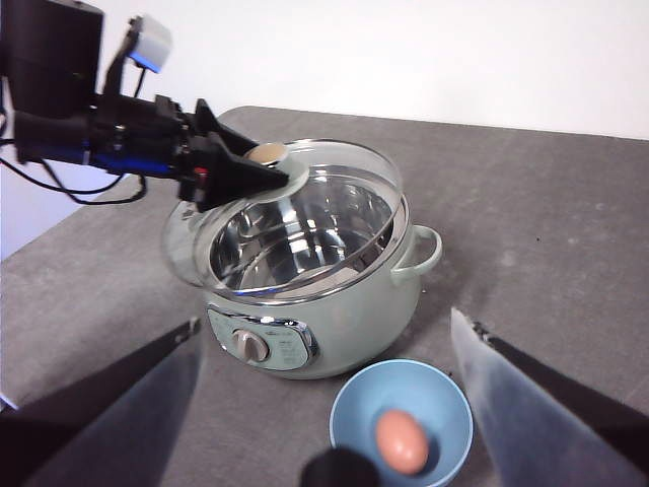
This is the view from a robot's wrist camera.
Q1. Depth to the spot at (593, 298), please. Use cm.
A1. The camera is separated from the spot at (593, 298) by 50.7 cm.

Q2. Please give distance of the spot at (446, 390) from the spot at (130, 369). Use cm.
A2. A straight line from the spot at (446, 390) to the spot at (130, 369) would be 35.9 cm long.

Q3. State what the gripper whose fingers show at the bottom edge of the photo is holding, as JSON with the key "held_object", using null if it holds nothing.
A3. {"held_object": null}

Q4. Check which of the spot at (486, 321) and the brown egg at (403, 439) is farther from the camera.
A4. Comparing the spot at (486, 321) with the brown egg at (403, 439), the object at greater depth is the spot at (486, 321).

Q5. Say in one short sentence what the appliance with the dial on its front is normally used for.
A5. It is normally used for cooking or heating food.

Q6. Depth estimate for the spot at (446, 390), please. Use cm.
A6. The distance between the lens and the spot at (446, 390) is 40.7 cm.

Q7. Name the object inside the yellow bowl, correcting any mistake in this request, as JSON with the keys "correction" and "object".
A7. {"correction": "The bowl is blue, not yellow.", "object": "egg"}

